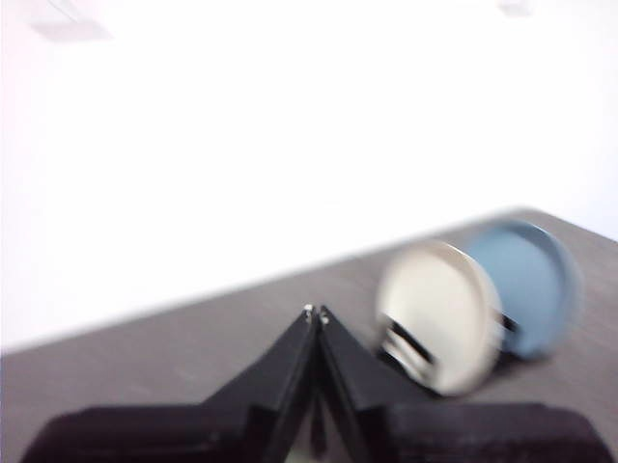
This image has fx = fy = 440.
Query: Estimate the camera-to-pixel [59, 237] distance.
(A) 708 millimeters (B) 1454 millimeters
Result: (A) 708 millimeters
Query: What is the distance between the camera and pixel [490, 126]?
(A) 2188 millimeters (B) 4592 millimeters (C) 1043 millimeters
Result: (C) 1043 millimeters
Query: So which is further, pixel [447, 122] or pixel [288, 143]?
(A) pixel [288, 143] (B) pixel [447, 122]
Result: (B) pixel [447, 122]
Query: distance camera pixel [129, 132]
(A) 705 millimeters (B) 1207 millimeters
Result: (A) 705 millimeters
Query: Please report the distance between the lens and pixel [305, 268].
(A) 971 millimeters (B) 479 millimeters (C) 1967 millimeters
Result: (A) 971 millimeters
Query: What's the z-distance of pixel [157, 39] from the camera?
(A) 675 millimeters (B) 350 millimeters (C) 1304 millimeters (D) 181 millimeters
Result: (A) 675 millimeters
